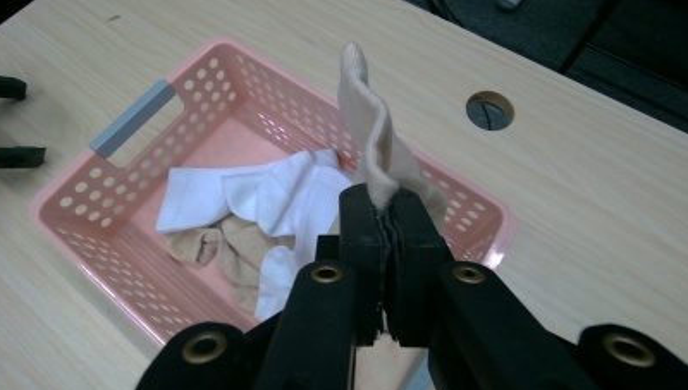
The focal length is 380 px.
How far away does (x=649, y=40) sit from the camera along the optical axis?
4.219ft

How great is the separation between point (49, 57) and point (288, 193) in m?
0.357

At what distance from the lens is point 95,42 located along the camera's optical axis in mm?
439

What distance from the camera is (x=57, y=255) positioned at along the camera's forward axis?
13.45 inches

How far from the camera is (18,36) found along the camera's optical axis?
1.462ft

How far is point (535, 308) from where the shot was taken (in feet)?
1.026

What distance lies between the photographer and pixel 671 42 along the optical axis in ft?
4.198

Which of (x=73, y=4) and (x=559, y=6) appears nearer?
(x=73, y=4)

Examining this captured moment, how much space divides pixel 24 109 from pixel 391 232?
19.37 inches

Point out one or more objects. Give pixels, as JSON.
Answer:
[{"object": "beige sock", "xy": [370, 145]}]

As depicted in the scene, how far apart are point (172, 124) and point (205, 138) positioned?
1.75 inches

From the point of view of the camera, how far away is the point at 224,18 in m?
0.447

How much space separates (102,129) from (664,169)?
22.32 inches

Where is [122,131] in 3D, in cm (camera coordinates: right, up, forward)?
(-17.6, 5.1, 29.6)

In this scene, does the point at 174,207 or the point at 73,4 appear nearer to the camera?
the point at 174,207

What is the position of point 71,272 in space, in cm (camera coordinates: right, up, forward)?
(-24.6, -7.0, 33.5)

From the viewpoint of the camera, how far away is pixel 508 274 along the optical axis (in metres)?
0.324
